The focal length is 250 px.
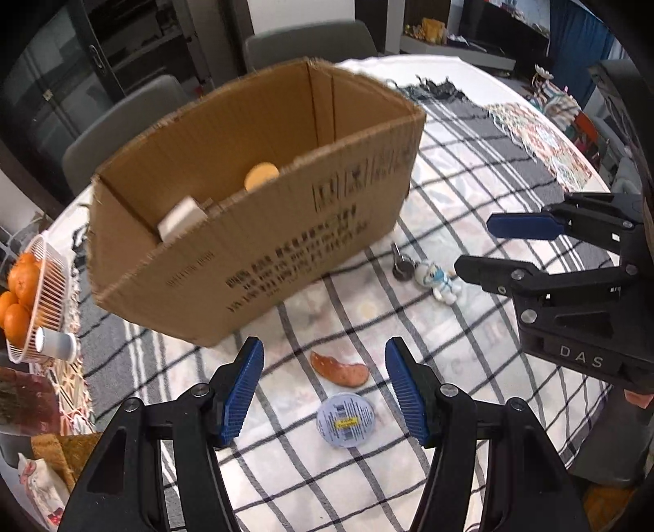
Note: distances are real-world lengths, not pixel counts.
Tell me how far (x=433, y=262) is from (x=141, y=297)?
23.8 centimetres

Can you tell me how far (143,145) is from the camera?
15.4cm

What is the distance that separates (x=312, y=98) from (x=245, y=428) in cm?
34.0

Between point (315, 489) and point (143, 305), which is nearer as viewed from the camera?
point (143, 305)

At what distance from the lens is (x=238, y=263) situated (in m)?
0.144

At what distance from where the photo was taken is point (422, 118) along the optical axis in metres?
0.127

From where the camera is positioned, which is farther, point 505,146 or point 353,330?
point 505,146

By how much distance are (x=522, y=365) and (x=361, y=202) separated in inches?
9.73

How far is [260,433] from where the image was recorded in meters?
0.199

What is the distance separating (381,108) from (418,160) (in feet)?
0.576

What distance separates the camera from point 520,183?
11.49 inches

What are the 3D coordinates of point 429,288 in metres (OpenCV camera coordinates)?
(0.108, 0.011, 0.242)

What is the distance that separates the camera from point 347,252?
23.2 cm

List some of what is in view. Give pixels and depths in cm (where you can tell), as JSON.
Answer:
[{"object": "white block", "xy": [180, 217], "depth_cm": 22.4}, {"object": "cardboard box", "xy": [262, 254], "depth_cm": 15.2}, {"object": "yellow-lidded jar", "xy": [262, 174]}, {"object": "small white cup", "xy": [55, 344]}, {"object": "round tin", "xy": [346, 420], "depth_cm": 18.6}]

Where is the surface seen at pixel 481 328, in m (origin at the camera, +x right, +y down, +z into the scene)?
(0.164, 0.052, 0.223)

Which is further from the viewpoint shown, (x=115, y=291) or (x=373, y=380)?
(x=373, y=380)

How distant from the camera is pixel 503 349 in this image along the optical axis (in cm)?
21.2

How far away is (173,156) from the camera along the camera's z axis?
183mm
